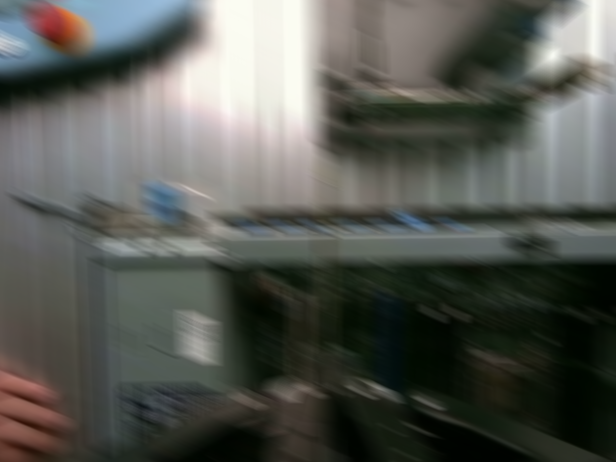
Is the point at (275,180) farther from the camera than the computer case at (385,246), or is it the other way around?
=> Measured from the camera, the farther of the point at (275,180) and the computer case at (385,246) is the point at (275,180).
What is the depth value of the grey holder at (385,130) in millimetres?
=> The grey holder at (385,130) sits 361 mm from the camera.
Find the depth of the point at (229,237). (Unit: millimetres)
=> Along the camera's viewing axis, the point at (229,237) is 207 mm out.
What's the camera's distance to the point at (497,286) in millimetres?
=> Relative to the camera, the point at (497,286) sits at a depth of 358 mm.
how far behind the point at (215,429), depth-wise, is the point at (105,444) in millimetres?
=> Subtracting the depth of the point at (215,429) from that of the point at (105,444) gives 130 mm.
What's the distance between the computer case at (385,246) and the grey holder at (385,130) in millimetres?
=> The distance separating the computer case at (385,246) and the grey holder at (385,130) is roughly 190 mm.
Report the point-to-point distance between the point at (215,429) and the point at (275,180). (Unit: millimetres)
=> The Euclidean distance from the point at (215,429) to the point at (275,180) measures 303 mm.
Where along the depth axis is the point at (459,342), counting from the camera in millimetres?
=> The distance between the lens and the point at (459,342) is 358 mm.
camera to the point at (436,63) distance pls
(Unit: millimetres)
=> The range from the camera to the point at (436,63) is 359 mm.
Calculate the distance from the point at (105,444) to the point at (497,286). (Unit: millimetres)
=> A string stretched from the point at (105,444) to the point at (497,286) would measure 337 mm.
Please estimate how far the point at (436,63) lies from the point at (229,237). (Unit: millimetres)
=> The distance of the point at (436,63) from the point at (229,237) is about 280 mm.
